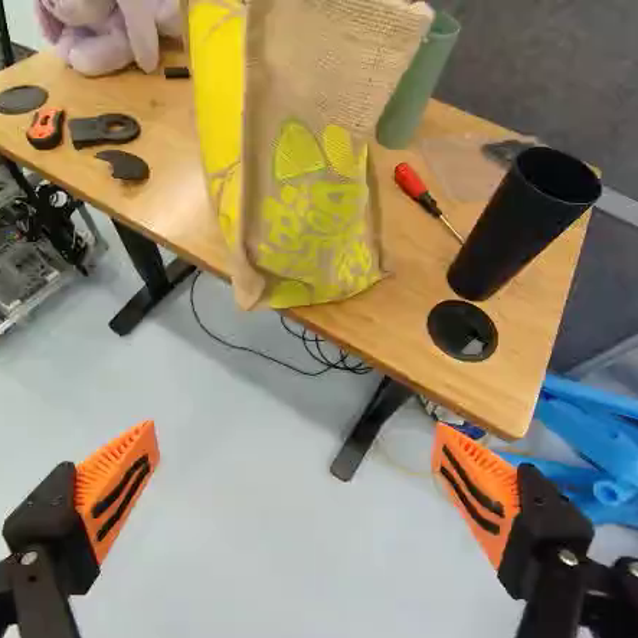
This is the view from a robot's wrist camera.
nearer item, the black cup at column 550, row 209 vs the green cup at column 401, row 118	black cup
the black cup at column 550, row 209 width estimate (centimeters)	8
